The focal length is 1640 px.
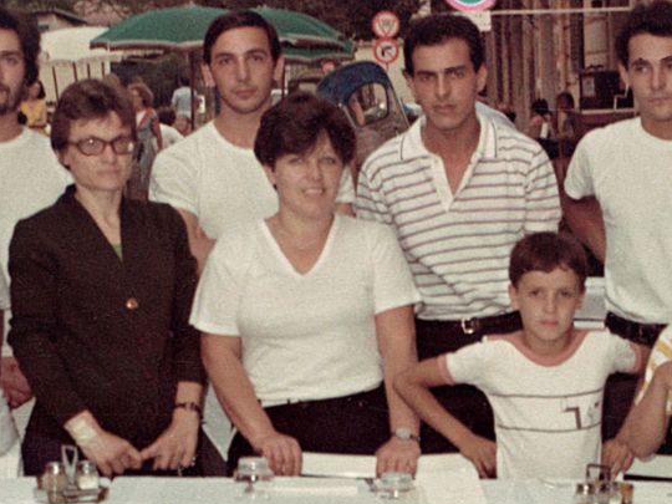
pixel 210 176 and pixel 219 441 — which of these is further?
pixel 219 441

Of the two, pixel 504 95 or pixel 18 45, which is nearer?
pixel 18 45

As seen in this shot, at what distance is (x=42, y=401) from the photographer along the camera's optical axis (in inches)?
196

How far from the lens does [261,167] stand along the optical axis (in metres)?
5.65

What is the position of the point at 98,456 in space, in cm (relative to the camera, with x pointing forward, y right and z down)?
(489, -71, 61)

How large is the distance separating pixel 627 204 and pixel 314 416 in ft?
4.56

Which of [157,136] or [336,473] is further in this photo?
[157,136]

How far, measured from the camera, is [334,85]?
19.3m

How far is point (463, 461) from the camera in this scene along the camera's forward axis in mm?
4907

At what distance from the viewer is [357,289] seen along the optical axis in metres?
5.08

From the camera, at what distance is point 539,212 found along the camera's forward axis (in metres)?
5.67

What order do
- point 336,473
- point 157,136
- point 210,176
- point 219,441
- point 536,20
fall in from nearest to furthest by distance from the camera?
point 336,473 < point 210,176 < point 219,441 < point 157,136 < point 536,20

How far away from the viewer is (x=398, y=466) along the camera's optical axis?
4799 mm

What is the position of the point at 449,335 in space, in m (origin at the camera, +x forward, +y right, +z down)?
(5.58, 0.39, 0.28)

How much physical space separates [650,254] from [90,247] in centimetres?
191

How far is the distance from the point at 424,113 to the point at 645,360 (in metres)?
1.20

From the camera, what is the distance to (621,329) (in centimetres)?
574

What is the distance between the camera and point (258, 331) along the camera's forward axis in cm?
508

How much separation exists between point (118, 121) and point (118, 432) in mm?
963

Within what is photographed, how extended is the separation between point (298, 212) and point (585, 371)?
1010mm

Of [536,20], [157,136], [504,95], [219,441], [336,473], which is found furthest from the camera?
[504,95]

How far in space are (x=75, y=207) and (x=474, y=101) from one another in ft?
4.89

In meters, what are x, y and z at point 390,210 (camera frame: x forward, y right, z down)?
(5.70, 0.19, -0.14)
